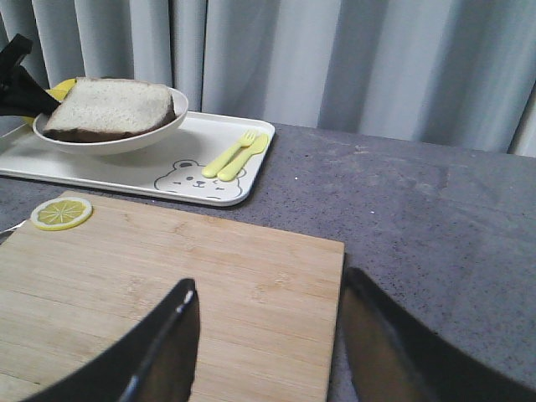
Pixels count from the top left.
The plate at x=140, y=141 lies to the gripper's left.
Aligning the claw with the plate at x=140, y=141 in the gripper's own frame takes 16.5 centimeters to the left and 5.4 centimeters down.
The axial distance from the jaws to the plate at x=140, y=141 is 41.4 centimeters.
